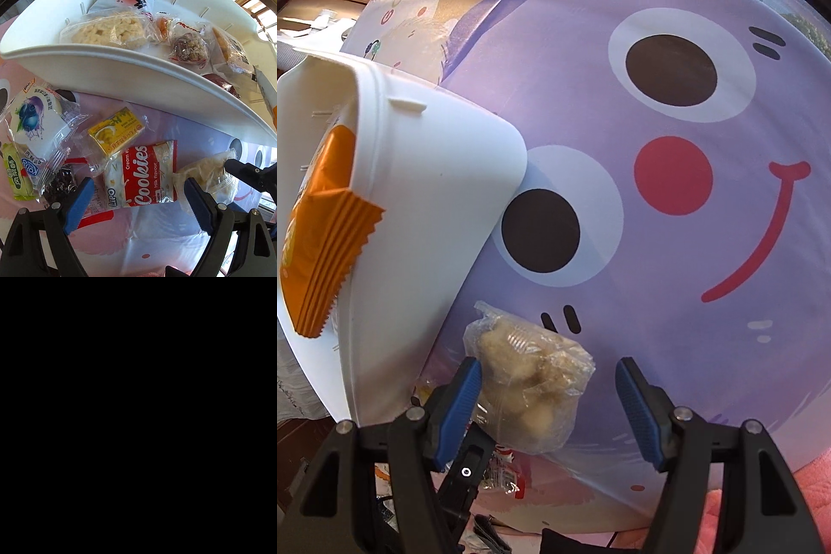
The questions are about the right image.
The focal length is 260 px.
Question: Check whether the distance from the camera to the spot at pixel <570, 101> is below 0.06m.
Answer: no

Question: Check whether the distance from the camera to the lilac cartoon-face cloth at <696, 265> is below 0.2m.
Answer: yes

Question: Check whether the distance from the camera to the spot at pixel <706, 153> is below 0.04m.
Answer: no

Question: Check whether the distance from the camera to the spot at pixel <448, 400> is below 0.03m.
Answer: no

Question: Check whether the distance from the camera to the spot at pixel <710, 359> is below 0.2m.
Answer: yes

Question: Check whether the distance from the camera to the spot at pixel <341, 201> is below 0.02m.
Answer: no

